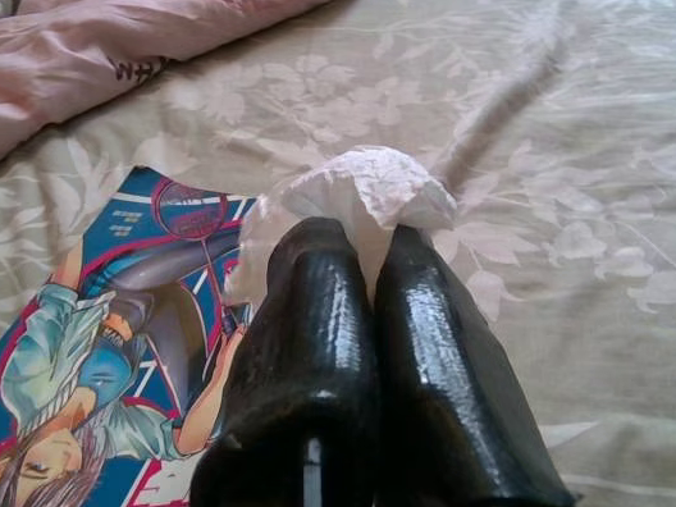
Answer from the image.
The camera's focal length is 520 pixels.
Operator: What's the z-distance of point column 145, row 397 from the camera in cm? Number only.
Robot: 22.8
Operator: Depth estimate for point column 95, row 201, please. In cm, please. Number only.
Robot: 33.3
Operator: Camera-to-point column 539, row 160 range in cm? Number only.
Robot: 31.9
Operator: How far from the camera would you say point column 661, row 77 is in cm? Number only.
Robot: 36.3
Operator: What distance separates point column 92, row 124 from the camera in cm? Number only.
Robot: 39.2
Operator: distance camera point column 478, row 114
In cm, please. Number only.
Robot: 35.7
